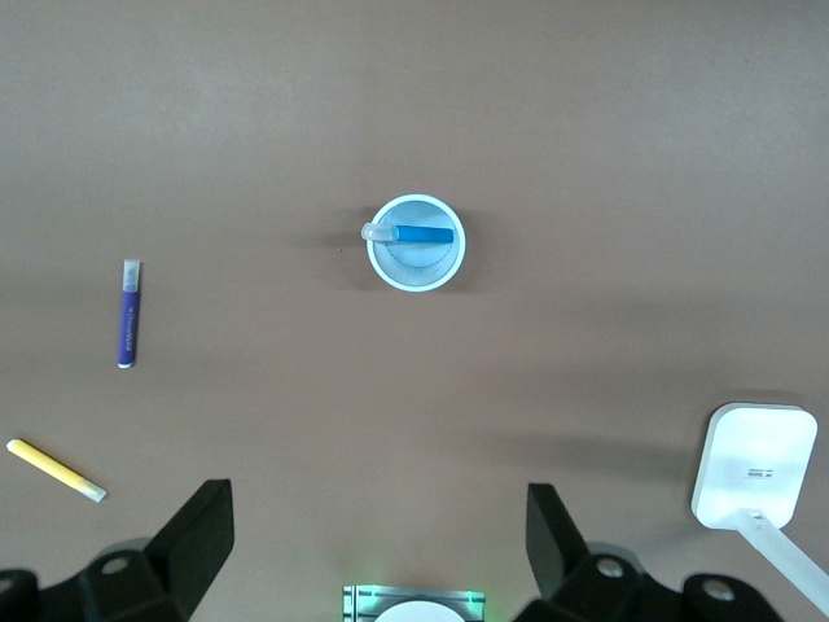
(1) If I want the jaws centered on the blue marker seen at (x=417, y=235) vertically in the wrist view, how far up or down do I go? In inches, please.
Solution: up: 4
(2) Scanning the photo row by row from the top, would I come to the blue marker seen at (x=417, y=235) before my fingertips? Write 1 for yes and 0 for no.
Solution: 1
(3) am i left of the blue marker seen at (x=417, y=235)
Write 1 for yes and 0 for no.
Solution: 1
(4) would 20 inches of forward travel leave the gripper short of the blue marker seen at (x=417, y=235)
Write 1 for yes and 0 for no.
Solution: 0
